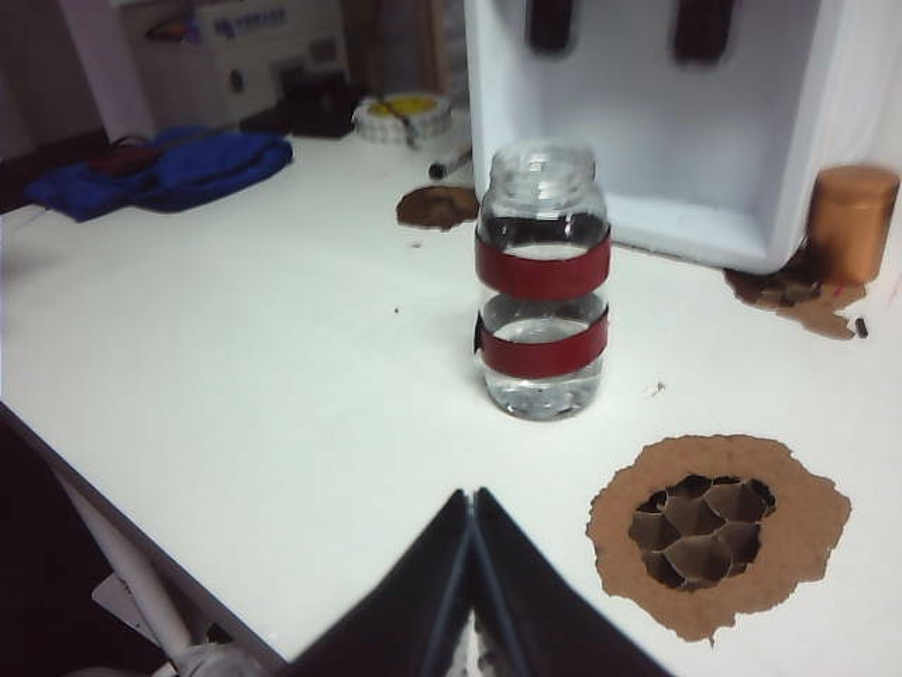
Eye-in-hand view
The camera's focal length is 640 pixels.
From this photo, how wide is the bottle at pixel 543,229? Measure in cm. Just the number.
5.7

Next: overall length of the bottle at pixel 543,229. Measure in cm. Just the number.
14.0

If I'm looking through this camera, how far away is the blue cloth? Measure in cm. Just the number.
65.0

